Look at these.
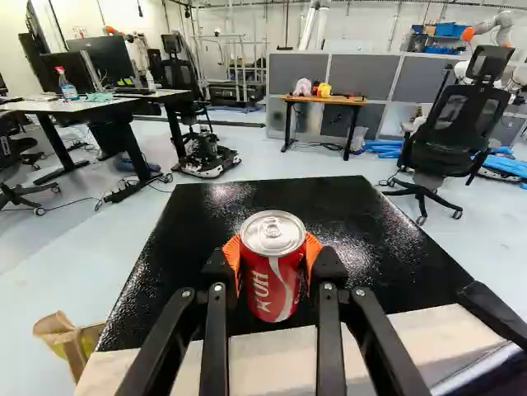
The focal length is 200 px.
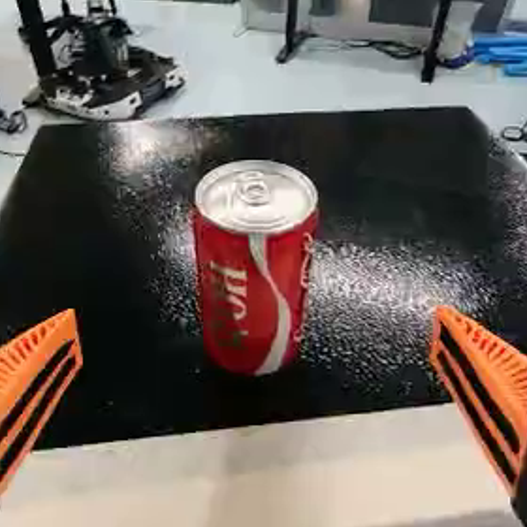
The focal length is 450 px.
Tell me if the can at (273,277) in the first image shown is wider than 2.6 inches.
No
